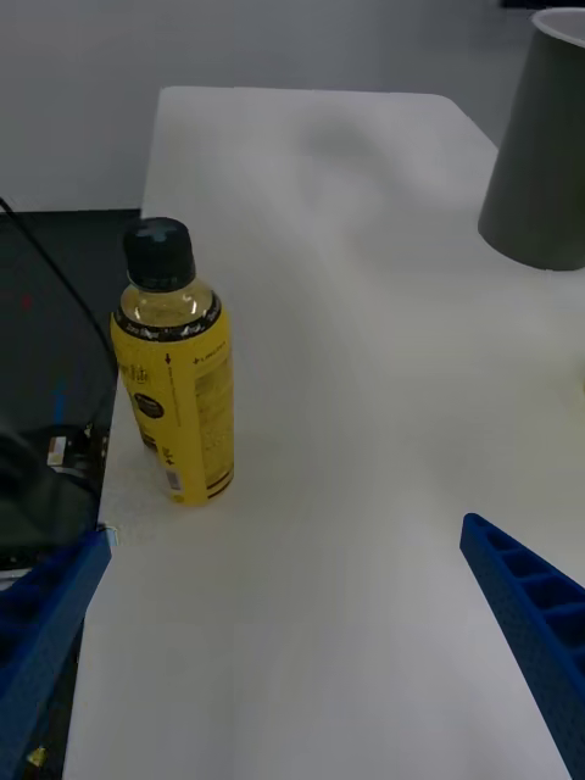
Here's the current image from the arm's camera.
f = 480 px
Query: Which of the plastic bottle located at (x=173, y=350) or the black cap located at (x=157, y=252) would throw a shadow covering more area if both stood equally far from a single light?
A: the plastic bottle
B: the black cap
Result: A: the plastic bottle
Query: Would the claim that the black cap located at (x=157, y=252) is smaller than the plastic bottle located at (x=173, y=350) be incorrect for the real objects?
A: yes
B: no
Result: B: no
